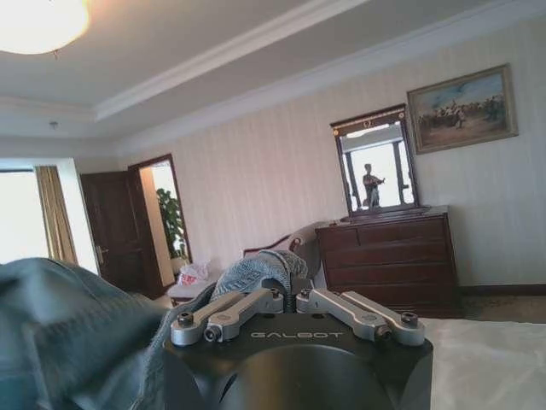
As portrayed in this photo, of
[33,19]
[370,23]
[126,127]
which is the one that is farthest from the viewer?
[126,127]

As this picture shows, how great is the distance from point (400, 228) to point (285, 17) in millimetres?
1968

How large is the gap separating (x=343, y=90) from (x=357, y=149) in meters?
0.630

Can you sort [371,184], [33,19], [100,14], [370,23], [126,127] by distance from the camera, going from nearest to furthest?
[33,19] < [100,14] < [370,23] < [371,184] < [126,127]

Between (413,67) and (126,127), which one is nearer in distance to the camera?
(413,67)

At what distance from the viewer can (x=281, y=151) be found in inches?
152.49

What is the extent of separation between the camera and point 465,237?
3.097 m

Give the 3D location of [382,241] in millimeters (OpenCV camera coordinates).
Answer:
(1019, 304, 2987)

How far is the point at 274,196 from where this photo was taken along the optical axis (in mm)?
3995

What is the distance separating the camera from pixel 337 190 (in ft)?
11.880

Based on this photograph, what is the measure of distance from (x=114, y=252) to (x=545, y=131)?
5.030m

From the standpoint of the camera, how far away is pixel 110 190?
478.1cm

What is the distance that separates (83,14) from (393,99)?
2.697 metres

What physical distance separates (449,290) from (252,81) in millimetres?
2737

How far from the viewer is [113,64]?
279.8 cm

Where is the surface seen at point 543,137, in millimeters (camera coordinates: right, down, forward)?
(2266, -581, 2731)

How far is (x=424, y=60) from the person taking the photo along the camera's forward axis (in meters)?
3.058

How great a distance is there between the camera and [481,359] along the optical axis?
44.88 inches

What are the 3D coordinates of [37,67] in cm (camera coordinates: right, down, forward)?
(-182.0, -110.0, 260.6)

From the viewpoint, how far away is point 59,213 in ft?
15.257

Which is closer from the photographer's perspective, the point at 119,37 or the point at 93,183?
the point at 119,37

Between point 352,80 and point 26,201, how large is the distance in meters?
4.581

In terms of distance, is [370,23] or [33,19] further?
[370,23]
